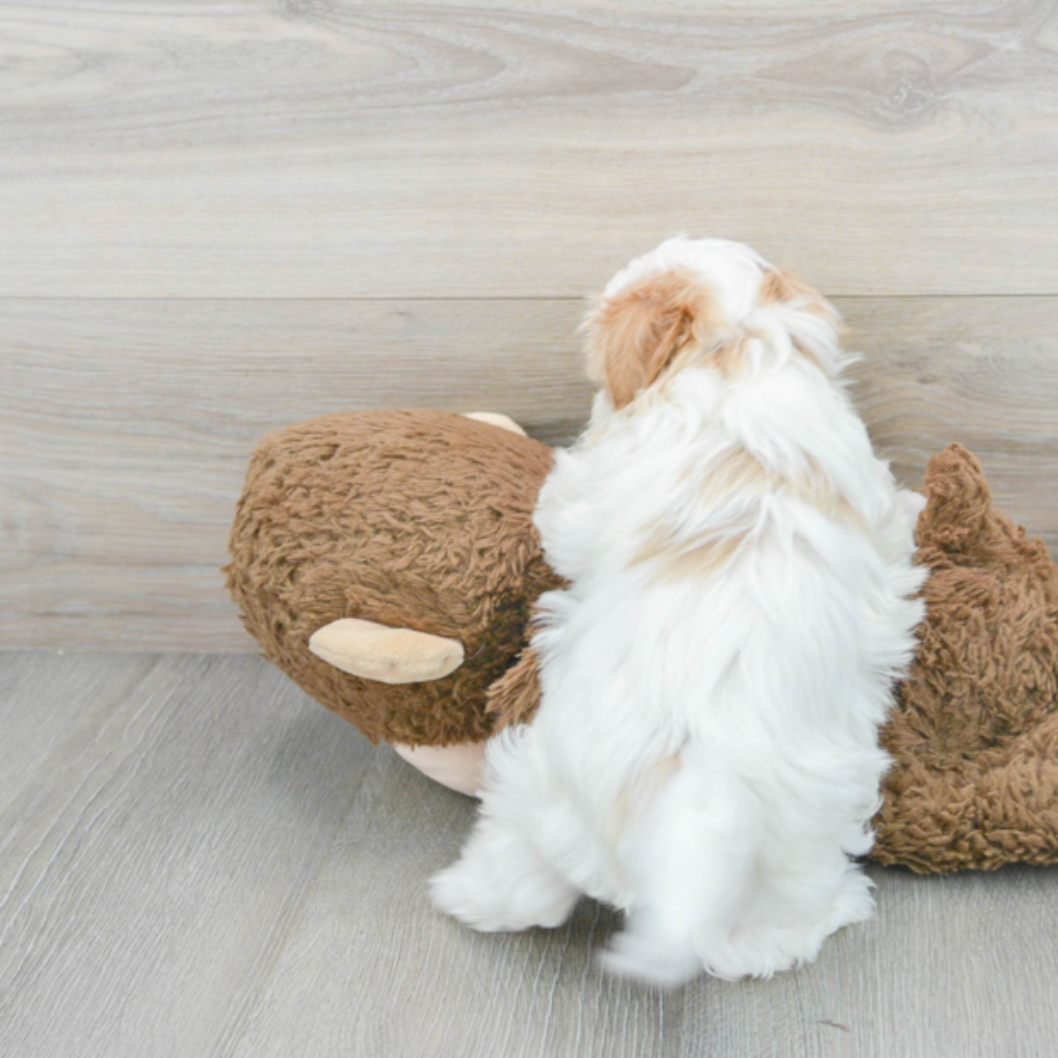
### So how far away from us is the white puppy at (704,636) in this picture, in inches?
18.8 inches

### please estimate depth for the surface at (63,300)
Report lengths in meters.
0.649 meters

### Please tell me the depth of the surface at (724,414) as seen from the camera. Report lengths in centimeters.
49.9 centimeters

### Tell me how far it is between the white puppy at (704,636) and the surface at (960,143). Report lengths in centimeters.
25.9 centimeters

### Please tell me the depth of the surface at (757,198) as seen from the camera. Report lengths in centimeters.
61.4 centimeters

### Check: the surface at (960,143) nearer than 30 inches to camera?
yes

